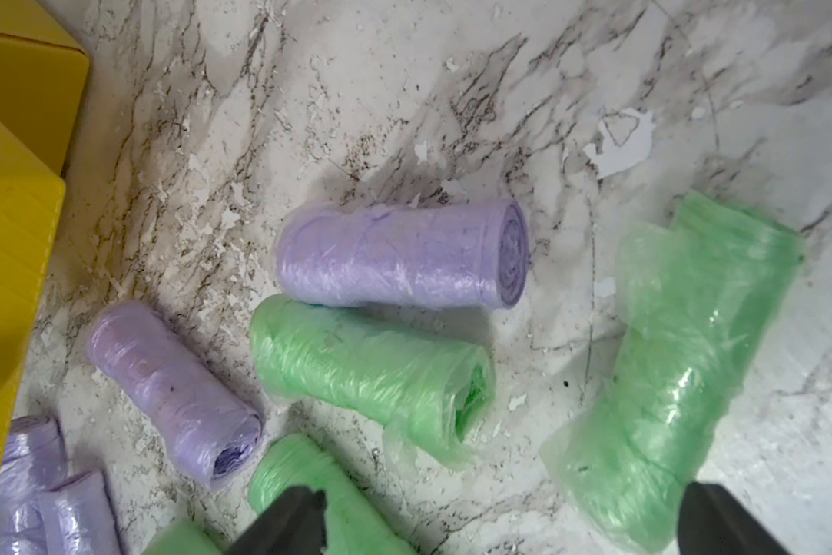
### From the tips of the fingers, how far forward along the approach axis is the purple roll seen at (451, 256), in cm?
Around 9.1 cm forward.

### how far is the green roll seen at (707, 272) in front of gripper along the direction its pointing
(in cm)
I'd say 6.0 cm.

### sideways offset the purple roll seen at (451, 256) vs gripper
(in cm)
Maybe 1.4 cm to the left.

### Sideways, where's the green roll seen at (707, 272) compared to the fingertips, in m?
My estimate is 0.060 m to the right.

